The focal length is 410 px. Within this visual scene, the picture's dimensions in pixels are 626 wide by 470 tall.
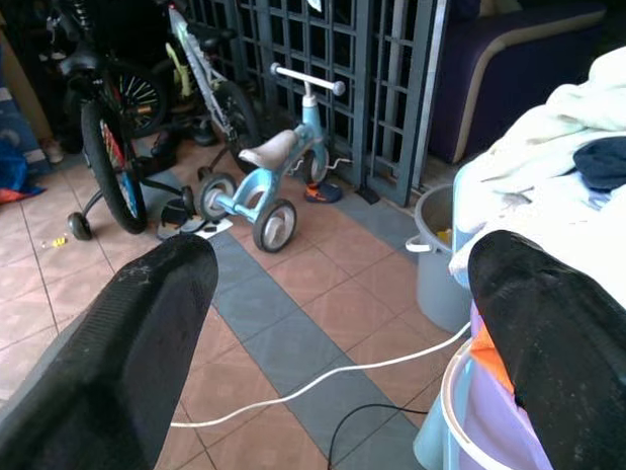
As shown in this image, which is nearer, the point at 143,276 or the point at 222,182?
the point at 143,276

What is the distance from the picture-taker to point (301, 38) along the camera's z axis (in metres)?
1.428

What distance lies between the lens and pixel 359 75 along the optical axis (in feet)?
4.100

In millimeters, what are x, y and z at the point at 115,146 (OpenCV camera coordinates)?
(-613, -276, 1270)

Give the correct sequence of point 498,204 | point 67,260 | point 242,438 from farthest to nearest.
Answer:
1. point 67,260
2. point 242,438
3. point 498,204

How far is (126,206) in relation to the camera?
117.9 centimetres

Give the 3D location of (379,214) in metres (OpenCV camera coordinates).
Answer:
(0.224, -0.070, 1.365)

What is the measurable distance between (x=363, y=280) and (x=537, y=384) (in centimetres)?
108.6

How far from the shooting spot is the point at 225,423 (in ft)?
2.888

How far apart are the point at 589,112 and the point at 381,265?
91.1 cm

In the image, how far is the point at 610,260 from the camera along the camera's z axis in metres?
0.247

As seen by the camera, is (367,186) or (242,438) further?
(367,186)

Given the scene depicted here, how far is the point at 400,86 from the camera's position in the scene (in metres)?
1.208

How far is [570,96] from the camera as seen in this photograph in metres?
0.346

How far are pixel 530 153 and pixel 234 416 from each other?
812 mm

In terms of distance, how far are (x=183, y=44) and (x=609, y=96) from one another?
1577 mm

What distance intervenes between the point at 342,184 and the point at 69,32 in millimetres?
974

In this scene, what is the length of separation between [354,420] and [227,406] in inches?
11.13

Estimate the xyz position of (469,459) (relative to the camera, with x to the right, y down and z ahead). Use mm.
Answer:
(138, 198, 356)

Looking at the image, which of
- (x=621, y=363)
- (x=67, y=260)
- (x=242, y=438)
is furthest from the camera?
(x=67, y=260)

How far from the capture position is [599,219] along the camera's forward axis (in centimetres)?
26.5

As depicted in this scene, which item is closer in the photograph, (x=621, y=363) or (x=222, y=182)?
(x=621, y=363)

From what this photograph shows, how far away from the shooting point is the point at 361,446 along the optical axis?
0.840 m
